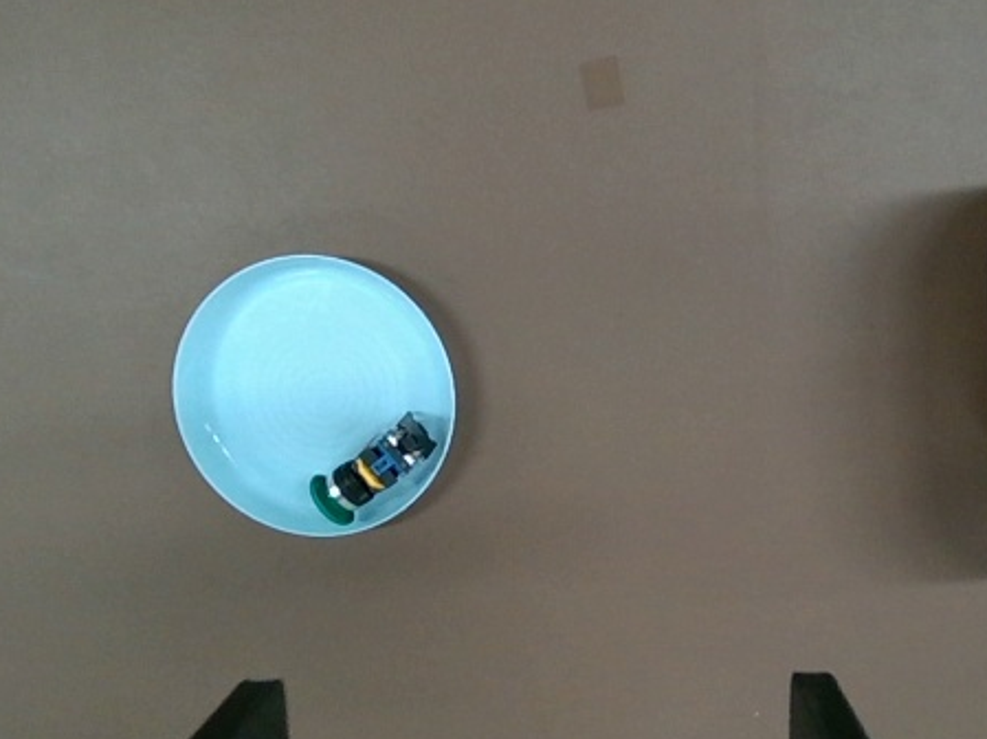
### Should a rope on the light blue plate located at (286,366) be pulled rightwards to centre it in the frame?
yes

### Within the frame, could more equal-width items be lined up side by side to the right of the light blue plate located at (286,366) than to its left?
yes

